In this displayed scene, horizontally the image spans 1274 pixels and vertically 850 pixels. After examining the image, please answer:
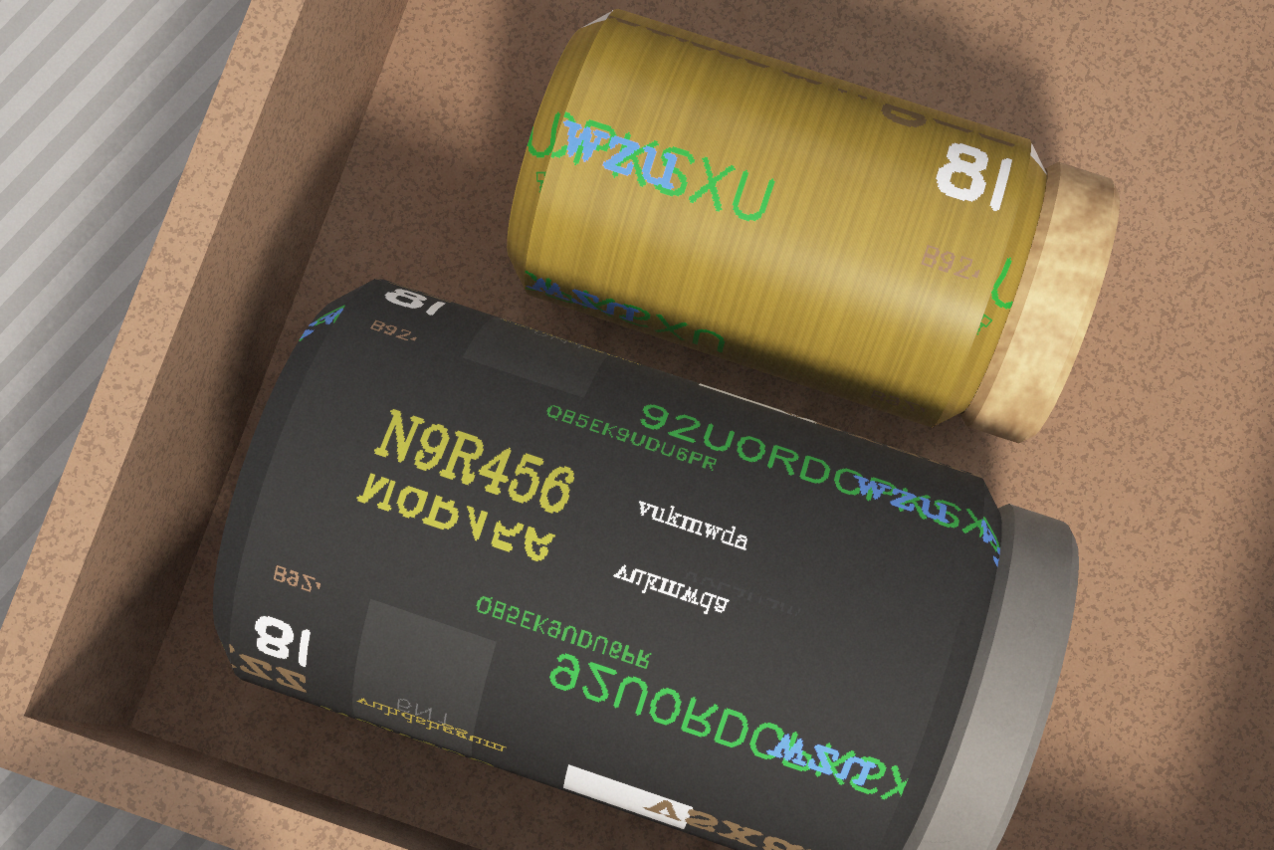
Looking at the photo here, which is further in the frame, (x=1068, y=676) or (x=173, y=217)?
(x=1068, y=676)

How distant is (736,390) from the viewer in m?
0.42

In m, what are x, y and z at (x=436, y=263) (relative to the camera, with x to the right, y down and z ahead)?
(-0.045, -0.036, 0.426)

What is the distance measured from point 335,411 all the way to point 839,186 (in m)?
0.11

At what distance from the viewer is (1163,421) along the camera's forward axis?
42.0cm

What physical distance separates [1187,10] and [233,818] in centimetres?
27.7

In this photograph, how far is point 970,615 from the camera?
0.33 meters

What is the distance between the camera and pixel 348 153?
1.412 ft

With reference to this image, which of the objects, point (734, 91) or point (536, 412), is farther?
point (734, 91)

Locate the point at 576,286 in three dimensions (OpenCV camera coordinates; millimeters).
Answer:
(-12, -28, 383)

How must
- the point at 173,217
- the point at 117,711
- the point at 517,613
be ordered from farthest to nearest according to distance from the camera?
the point at 117,711 > the point at 173,217 > the point at 517,613

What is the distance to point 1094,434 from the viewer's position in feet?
1.38

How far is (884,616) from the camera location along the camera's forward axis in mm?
329

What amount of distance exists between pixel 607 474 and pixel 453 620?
0.04 m

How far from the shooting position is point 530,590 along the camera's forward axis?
0.33 meters

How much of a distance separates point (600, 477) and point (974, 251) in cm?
8.7

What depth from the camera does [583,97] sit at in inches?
14.50

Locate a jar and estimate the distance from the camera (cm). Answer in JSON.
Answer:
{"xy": [640, 585], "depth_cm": 33.0}
